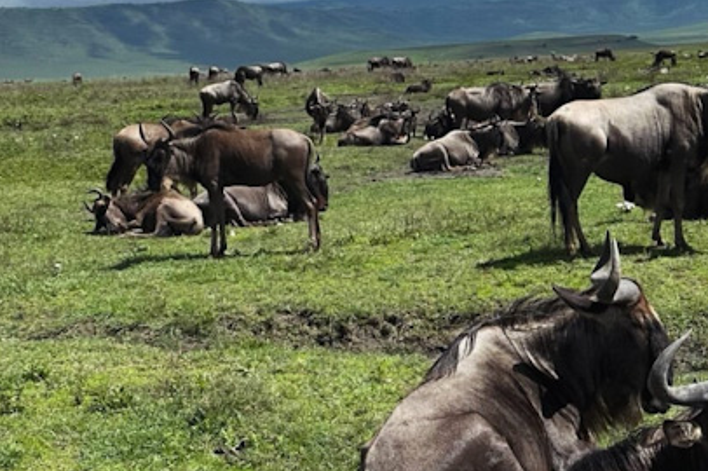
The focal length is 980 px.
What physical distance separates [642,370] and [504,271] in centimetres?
619

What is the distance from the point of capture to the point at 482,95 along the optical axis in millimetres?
33122

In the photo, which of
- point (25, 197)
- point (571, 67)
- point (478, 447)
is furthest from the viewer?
point (571, 67)

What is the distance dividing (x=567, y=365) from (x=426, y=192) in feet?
49.7

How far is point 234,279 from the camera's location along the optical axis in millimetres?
13596

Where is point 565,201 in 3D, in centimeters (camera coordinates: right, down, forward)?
(293, -47, 1335)

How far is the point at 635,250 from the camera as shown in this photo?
44.3ft

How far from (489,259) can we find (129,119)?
90.6 ft

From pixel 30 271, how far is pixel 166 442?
7.87 metres

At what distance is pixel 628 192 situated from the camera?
1476cm

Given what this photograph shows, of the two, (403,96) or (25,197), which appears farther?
(403,96)

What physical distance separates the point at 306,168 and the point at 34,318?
17.7 ft

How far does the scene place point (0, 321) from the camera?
12508mm

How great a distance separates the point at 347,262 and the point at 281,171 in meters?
2.79

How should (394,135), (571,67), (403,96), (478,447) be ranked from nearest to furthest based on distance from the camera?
(478,447) < (394,135) < (403,96) < (571,67)

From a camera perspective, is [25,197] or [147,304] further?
[25,197]

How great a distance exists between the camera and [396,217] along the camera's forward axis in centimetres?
1775

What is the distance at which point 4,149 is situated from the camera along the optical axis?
30592 mm

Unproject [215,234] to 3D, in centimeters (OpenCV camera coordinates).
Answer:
(-220, -1, 1575)

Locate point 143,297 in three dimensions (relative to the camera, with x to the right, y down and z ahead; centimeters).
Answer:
(-273, 81, 1293)

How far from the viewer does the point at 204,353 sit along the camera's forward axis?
35.1 feet

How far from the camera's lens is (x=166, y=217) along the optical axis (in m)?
18.5

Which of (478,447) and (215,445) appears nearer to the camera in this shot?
(478,447)
